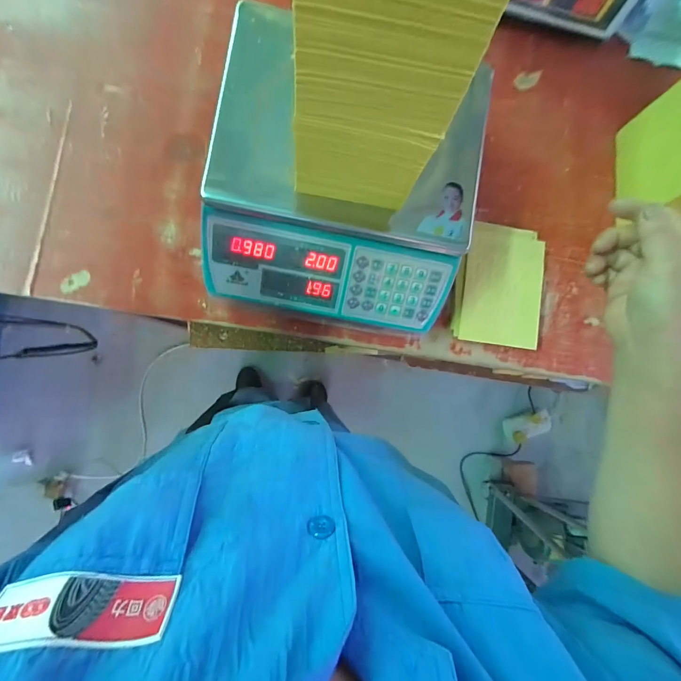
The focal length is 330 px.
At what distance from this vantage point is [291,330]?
43.9cm

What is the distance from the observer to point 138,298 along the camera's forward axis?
418mm

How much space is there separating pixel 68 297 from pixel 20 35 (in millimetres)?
351

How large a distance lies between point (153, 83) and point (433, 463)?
1395 millimetres

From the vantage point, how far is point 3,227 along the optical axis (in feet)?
1.344

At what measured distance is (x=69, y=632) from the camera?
13.5cm

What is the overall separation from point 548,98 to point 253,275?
52.6 centimetres

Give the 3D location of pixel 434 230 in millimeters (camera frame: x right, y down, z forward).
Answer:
(104, -121, 361)

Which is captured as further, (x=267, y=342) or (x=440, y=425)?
(x=440, y=425)

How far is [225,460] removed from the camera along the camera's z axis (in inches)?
9.10

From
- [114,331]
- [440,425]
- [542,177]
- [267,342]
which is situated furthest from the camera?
[440,425]

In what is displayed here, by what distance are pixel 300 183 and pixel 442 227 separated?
16.1cm

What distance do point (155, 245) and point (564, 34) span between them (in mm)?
678

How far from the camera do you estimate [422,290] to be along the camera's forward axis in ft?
1.313

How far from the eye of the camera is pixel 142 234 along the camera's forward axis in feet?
1.394

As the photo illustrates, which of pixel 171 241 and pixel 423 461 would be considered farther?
pixel 423 461

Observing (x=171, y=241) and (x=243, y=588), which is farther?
(x=171, y=241)

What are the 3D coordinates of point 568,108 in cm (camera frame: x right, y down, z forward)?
(35.0, -35.6, 50.1)

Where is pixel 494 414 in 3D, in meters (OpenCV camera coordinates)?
(0.626, 0.298, 1.322)

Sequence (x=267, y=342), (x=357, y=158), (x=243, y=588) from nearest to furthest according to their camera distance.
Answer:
1. (x=243, y=588)
2. (x=357, y=158)
3. (x=267, y=342)

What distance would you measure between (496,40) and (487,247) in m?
0.326

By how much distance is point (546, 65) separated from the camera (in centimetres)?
49.9

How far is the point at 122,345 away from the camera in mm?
1135
